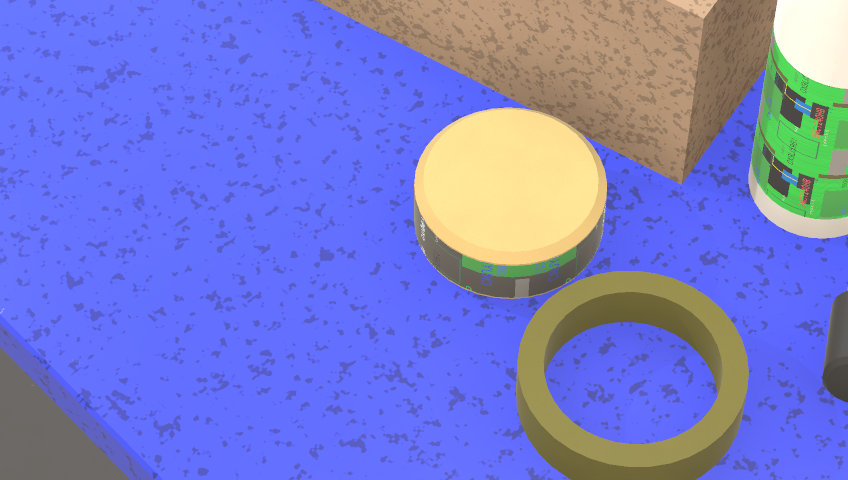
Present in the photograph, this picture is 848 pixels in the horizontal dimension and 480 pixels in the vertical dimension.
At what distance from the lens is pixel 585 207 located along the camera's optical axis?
4.090 ft

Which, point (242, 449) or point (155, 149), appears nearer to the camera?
point (242, 449)

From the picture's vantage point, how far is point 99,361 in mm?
1242

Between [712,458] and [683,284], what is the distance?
80 mm

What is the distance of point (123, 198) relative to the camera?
1.291 m

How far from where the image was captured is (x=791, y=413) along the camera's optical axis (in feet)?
4.031

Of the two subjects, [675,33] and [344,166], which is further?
[344,166]

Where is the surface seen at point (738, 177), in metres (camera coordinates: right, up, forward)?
(0.143, 0.028, 1.299)

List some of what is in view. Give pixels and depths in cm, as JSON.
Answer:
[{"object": "can", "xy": [509, 202], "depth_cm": 124.8}]

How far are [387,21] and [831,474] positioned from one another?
303mm

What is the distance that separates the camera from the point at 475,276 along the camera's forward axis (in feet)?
4.092

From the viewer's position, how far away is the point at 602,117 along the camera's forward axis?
1293mm

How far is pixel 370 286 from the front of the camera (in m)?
1.265

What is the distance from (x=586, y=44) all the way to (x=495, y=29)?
2.01 inches

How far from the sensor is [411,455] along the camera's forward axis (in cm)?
121.6

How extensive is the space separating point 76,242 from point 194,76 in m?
0.106

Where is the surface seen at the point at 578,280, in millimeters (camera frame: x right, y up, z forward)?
(67, -18, 1238)
